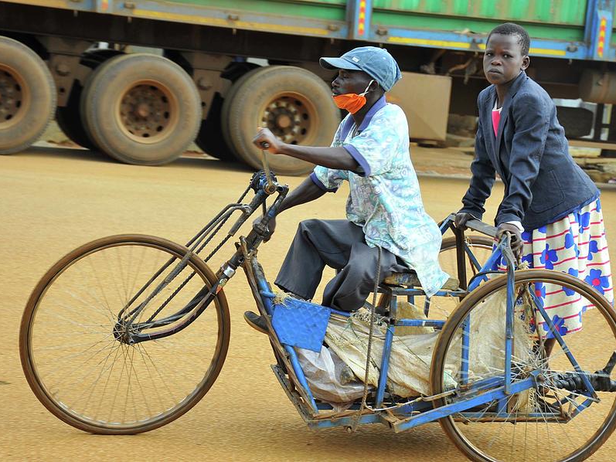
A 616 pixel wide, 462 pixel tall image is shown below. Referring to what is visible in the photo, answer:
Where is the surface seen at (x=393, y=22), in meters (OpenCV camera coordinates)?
(1.05, -2.55, 10.84)

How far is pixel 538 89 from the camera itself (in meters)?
3.32

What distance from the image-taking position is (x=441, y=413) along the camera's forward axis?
3.14 m

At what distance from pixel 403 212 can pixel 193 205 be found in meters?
4.77

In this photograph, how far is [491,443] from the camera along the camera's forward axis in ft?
11.1

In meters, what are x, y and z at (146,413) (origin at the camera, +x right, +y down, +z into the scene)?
(-0.62, 0.70, 3.42)

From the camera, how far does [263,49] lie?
11094 mm

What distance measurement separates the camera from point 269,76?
34.6 feet

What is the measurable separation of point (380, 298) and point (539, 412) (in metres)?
0.77

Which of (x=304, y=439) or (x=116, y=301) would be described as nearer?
(x=304, y=439)

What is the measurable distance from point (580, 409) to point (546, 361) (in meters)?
0.24

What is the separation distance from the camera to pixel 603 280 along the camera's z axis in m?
3.62

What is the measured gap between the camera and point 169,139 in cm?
1030

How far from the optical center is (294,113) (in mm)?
10789

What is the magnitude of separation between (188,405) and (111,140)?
720cm

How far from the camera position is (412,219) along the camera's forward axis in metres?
3.28

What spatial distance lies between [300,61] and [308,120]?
875mm

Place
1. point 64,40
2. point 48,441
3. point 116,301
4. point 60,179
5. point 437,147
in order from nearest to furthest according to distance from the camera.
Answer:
1. point 48,441
2. point 116,301
3. point 60,179
4. point 64,40
5. point 437,147

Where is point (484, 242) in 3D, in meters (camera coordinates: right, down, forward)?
(0.80, 0.05, 4.06)

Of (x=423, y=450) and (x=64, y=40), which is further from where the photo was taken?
(x=64, y=40)

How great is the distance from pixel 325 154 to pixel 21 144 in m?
7.61

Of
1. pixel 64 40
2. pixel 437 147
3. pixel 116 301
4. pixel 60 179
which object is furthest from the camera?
pixel 437 147

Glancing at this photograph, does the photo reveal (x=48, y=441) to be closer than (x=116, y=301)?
Yes
